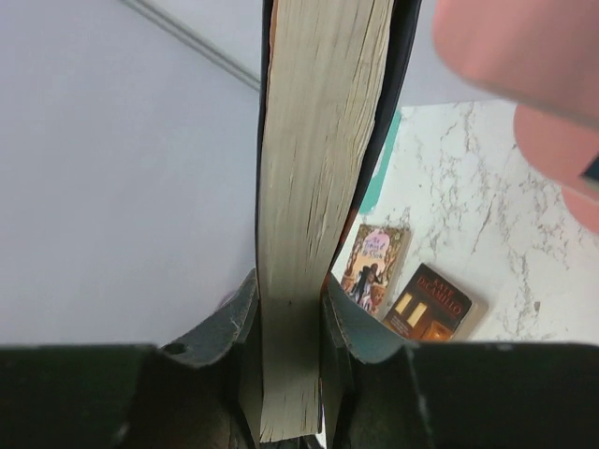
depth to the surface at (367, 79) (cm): 9
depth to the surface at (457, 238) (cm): 60
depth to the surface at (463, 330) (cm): 53
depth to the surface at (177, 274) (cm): 98
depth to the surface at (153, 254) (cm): 93
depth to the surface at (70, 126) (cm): 78
